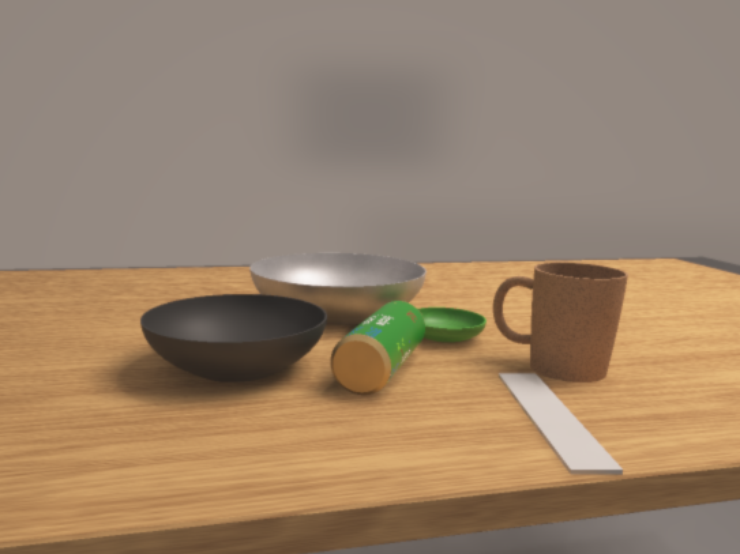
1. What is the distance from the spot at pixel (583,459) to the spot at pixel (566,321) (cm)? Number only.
16.5
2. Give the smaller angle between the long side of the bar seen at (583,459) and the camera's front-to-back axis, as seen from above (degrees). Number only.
4
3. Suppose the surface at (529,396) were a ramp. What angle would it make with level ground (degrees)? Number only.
0
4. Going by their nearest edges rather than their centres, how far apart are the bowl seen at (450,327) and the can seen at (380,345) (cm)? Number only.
1.8
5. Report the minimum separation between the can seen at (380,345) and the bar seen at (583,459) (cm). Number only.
8.1
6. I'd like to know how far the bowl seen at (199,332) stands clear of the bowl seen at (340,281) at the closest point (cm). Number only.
3.8
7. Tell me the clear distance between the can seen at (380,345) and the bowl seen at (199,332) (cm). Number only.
2.2
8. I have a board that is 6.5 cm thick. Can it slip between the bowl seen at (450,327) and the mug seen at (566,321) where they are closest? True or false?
false
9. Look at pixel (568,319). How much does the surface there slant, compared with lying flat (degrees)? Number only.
87
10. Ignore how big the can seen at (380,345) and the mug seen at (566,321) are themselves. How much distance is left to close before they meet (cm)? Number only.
6.8
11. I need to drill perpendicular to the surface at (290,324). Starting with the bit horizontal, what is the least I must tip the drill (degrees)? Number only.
39
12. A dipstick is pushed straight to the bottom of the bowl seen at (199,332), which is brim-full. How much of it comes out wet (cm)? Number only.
4.6
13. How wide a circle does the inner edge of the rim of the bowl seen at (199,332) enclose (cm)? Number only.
16.2
